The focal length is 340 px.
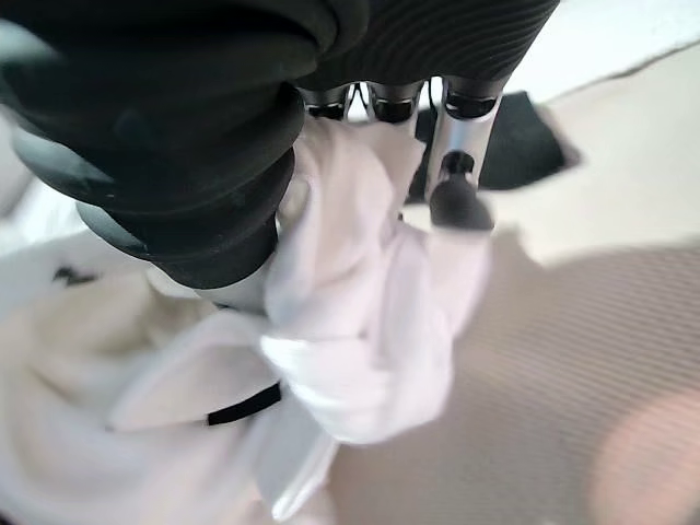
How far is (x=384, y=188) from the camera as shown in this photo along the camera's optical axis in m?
0.094

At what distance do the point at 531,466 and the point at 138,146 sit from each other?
0.134 meters

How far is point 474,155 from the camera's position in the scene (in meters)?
0.125

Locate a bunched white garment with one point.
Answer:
(361, 328)

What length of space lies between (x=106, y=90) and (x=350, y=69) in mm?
60

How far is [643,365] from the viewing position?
111 mm

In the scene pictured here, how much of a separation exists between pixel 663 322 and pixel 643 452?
0.143 ft

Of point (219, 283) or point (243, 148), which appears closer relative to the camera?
point (243, 148)

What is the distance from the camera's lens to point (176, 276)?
0.075m

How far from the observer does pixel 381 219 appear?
3.39 inches

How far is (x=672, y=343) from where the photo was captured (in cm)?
11.1

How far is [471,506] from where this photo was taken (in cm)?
10.9

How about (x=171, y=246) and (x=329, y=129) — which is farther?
(x=329, y=129)

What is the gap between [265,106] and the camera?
5.6 cm

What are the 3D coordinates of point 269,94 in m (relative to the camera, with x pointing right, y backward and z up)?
(-0.010, -0.055, 0.030)

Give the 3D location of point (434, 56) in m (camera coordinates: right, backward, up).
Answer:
(0.023, -0.079, 0.051)

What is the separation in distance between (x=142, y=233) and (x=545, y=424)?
0.425 ft

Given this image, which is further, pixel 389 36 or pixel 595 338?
pixel 595 338
